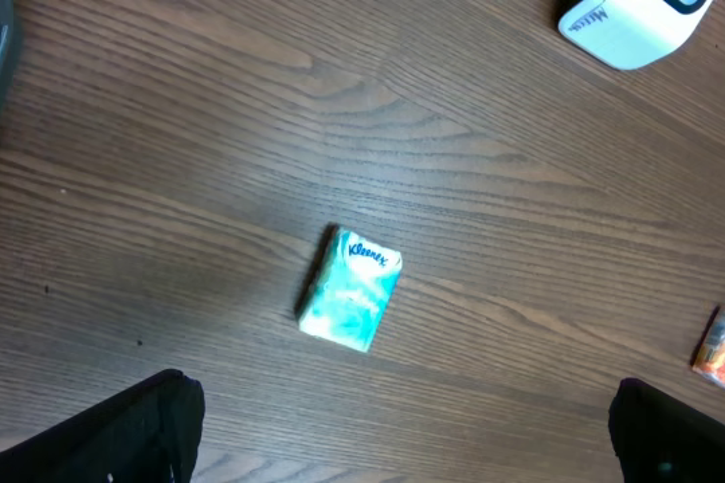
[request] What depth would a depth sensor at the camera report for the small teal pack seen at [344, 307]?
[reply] Approximately 30 cm.
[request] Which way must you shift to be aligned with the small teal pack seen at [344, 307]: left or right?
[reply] Left.
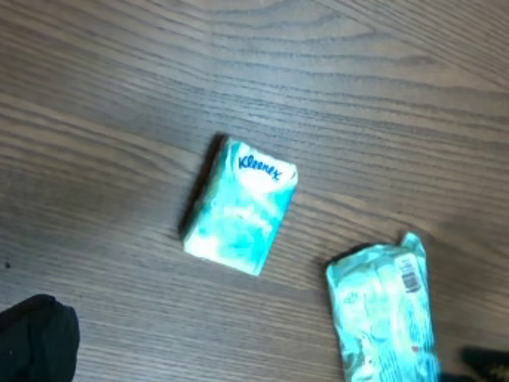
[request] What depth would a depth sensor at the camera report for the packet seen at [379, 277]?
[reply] Approximately 34 cm.
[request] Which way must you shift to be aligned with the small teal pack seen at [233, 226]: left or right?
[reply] Left.
